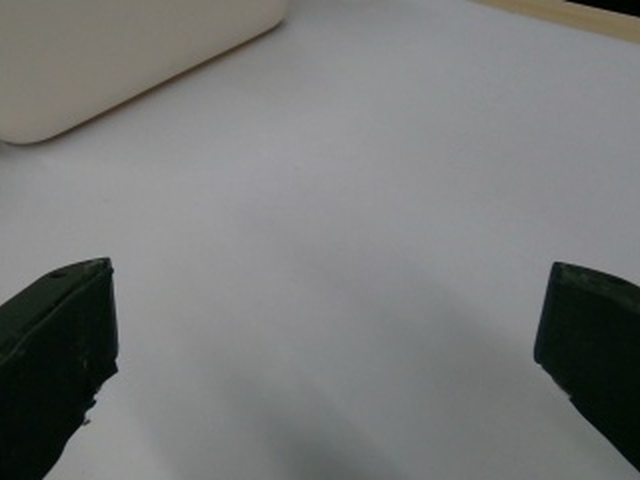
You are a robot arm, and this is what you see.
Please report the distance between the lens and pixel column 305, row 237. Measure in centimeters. 20.6
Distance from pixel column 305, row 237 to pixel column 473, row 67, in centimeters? 18.0
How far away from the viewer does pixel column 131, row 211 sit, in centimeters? 21.9
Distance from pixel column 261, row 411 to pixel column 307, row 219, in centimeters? 9.3
